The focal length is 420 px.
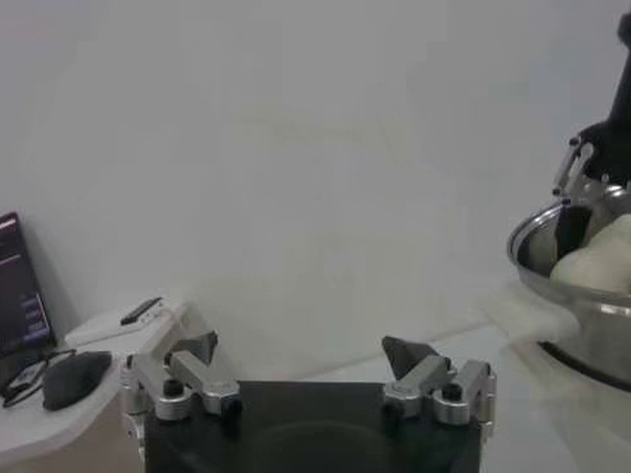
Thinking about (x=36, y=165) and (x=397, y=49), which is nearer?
(x=397, y=49)

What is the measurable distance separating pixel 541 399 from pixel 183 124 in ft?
1.958

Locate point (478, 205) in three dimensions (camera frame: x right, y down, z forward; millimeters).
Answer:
(246, -48, 659)

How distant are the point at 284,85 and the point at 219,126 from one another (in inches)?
4.80

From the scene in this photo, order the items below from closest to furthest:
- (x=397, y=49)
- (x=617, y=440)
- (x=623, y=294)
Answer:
(x=623, y=294)
(x=617, y=440)
(x=397, y=49)

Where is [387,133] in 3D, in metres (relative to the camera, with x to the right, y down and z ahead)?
(0.107, -0.156, 0.647)

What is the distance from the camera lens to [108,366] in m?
0.520

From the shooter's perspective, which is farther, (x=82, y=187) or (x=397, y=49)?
(x=82, y=187)

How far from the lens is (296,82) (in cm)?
64.2

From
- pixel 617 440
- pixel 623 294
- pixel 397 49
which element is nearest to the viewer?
pixel 623 294

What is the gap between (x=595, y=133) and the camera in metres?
0.327

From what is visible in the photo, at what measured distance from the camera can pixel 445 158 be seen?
0.648m

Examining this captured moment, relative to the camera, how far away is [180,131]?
2.207 ft

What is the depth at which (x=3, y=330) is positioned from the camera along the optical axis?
72.9 cm

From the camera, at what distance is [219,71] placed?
64.7cm

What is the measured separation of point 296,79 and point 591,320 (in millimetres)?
501

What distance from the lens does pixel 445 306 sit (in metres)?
0.695

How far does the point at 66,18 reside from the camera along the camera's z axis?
64.9 centimetres

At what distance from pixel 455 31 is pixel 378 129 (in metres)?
0.167

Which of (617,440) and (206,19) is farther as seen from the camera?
(206,19)

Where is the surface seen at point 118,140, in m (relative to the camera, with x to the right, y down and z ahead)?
(-0.330, -0.160, 0.684)

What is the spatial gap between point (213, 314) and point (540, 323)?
540mm

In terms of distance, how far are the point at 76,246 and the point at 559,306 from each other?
0.734m
